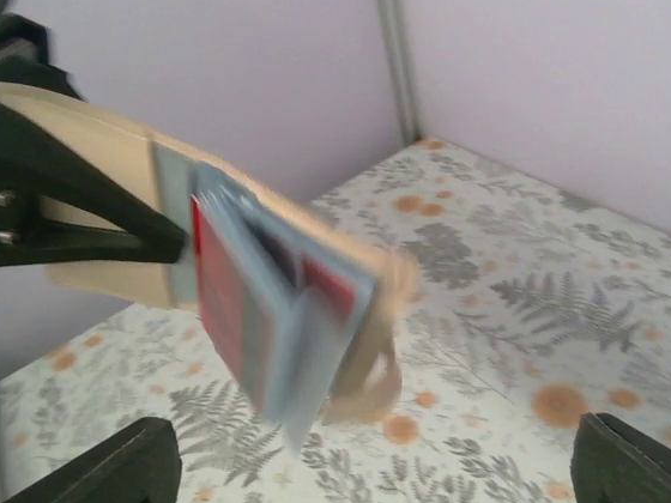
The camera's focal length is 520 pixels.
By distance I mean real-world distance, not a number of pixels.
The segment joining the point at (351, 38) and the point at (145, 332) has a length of 49.5 cm.
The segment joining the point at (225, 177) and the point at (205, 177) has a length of 1.0 cm.
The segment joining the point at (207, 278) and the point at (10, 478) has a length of 49.1 cm.
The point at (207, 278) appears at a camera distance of 19.6 cm.
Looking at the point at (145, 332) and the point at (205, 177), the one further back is the point at (145, 332).
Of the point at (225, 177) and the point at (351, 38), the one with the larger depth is the point at (351, 38).
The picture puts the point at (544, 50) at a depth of 58.6 cm.
